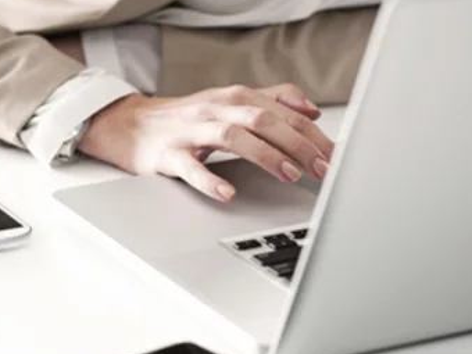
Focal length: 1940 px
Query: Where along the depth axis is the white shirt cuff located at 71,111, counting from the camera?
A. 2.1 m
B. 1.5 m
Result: B. 1.5 m
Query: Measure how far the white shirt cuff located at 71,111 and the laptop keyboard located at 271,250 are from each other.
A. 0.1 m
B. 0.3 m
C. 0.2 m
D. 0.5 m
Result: B. 0.3 m
